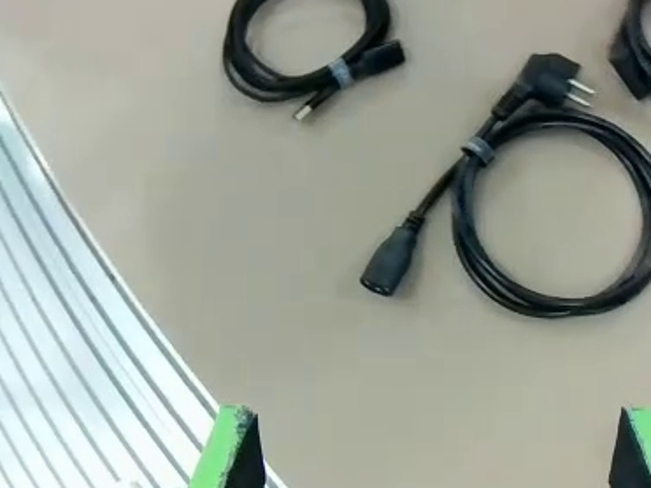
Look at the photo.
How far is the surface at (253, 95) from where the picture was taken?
47.6 cm

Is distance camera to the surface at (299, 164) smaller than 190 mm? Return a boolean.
False

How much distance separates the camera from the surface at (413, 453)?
38.1 cm

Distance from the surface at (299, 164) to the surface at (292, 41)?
11.2 cm

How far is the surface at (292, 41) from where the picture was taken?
49.6 cm

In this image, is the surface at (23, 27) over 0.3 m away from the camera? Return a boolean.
True

